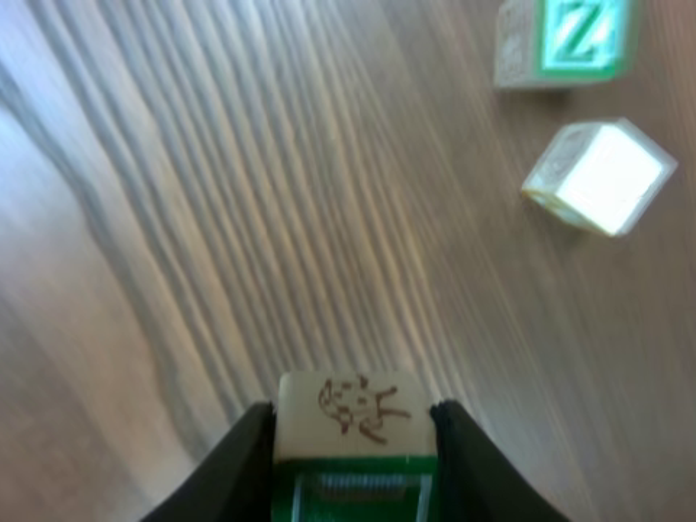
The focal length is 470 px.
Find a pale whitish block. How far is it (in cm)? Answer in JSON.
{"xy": [602, 171], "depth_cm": 16.2}
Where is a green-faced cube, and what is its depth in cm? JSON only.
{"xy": [567, 38], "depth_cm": 14.9}
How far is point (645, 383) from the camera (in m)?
0.224
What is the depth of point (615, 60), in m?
0.153
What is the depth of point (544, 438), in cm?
22.4
